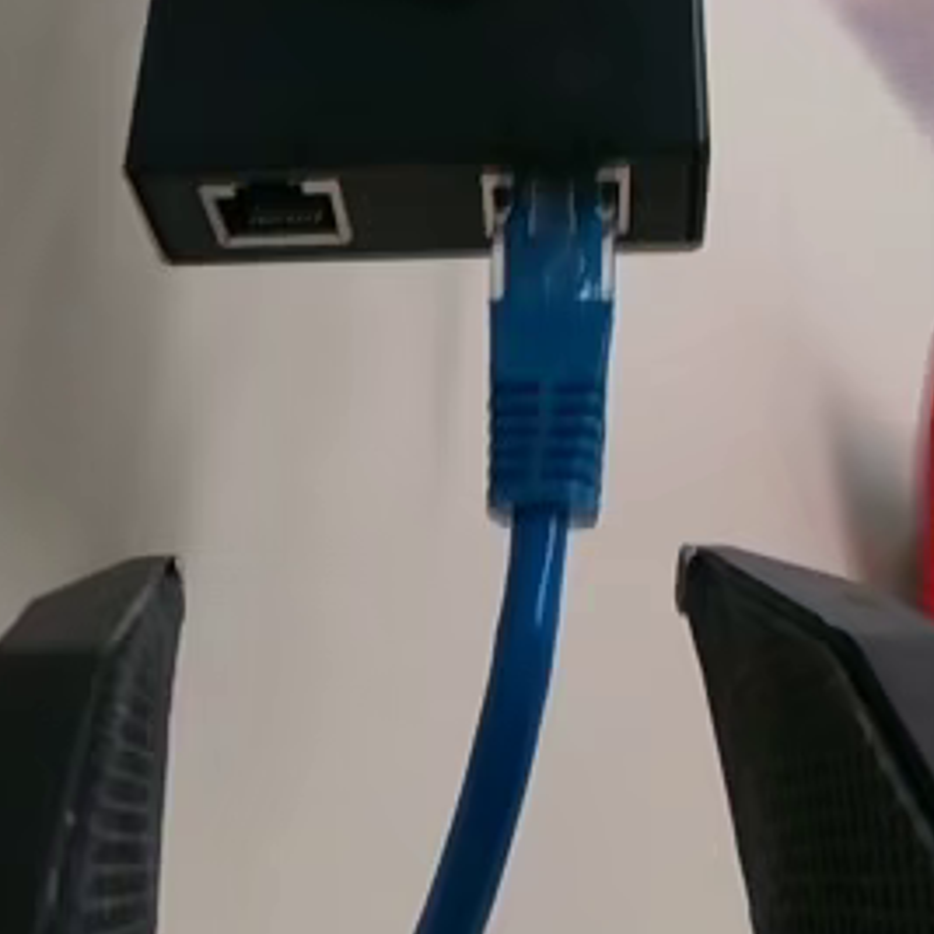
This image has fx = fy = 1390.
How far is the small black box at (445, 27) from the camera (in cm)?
14.8
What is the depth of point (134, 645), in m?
0.08
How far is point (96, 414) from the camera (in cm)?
22.6
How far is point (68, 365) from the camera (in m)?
0.23
